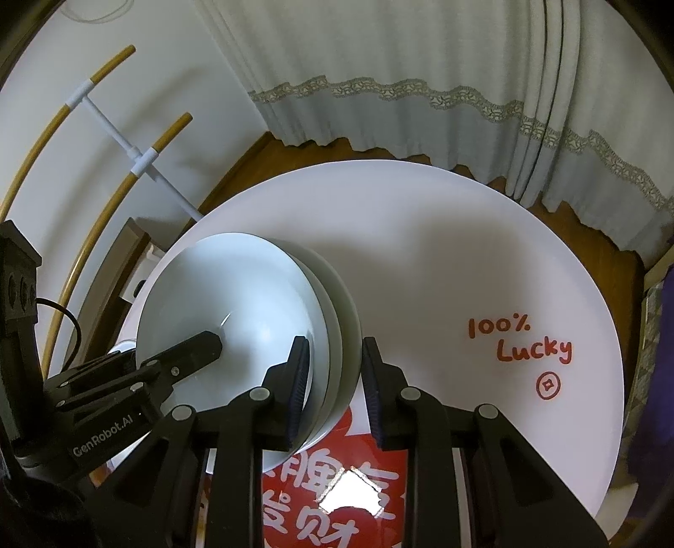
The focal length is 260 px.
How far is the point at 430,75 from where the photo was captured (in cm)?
61.0

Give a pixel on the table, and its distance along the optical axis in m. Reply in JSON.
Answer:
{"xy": [421, 236], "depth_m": 0.185}

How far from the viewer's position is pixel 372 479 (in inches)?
4.99

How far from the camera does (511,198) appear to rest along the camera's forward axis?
0.794m

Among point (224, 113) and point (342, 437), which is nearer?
point (342, 437)

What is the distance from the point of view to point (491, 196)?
17.8 centimetres

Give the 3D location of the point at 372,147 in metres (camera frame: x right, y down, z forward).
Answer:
(0.198, -0.632, 1.136)

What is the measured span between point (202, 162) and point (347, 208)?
136.6 centimetres

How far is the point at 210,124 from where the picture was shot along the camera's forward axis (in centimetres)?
111.2

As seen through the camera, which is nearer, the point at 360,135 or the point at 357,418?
the point at 357,418

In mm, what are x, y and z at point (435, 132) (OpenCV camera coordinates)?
(399, -558, 821)

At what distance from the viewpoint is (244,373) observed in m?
0.160

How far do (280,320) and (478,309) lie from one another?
0.425ft

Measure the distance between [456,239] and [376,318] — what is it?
8.4 cm

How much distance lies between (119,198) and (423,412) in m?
1.072

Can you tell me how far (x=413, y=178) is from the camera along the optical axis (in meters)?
0.207

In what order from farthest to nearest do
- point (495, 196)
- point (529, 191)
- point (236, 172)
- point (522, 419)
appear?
point (236, 172), point (529, 191), point (495, 196), point (522, 419)

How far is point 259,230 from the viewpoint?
0.239 m
